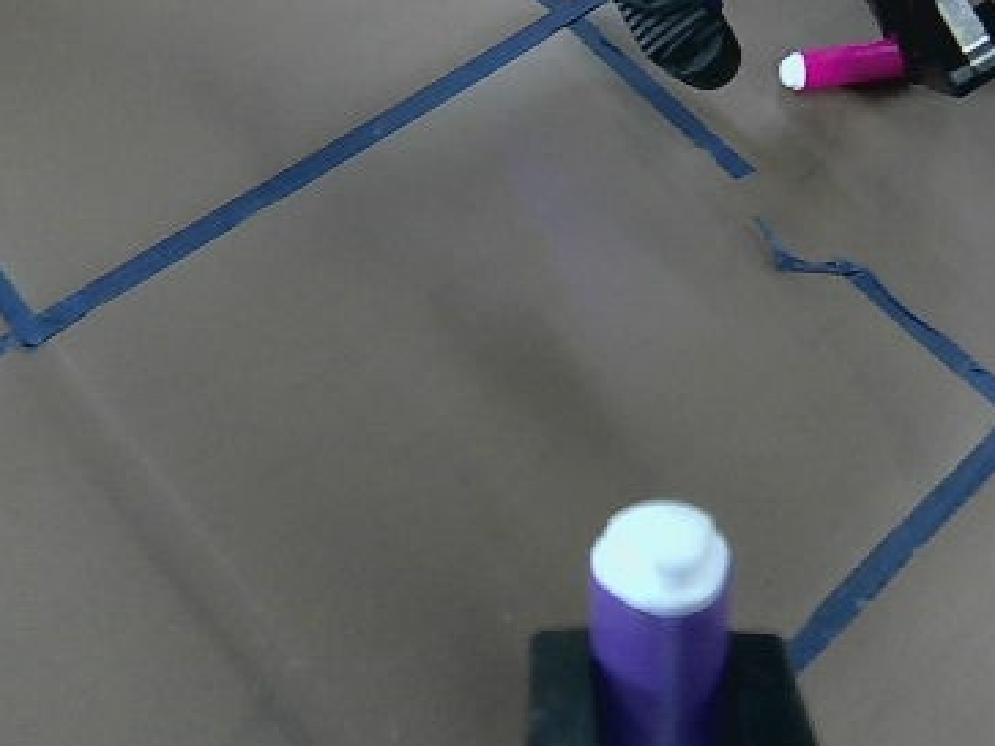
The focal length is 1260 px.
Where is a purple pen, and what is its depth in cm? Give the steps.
Pixel: (662, 567)
Edges: (602, 698), (714, 698)
Span in the image = 714 − 602 = 112 px
Physical span ≈ 1.3 cm
Distance from the camera = focal length × physical span ÷ span in the image = 1260 × 1.3 ÷ 112 = 14.6 cm
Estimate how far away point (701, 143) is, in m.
0.497
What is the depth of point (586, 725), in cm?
13.3
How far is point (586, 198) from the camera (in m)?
0.475
